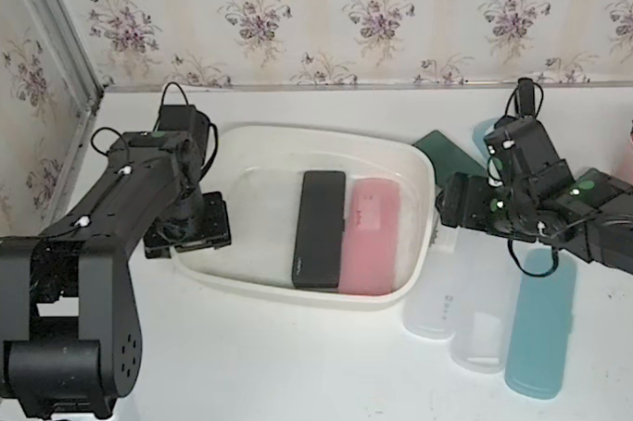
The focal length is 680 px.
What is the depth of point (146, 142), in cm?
69.7
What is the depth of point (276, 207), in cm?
107.0
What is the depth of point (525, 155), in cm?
69.2
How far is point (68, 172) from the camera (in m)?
1.166
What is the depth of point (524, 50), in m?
1.223
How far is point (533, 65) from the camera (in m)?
1.247
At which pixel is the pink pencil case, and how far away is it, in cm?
(371, 217), 103.8 cm
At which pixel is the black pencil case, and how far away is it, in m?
(320, 227), 1.016 m
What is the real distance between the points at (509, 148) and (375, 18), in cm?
54.9
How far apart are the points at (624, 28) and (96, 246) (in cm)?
98.0
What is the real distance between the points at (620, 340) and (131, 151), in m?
0.676
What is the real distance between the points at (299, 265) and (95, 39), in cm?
56.1
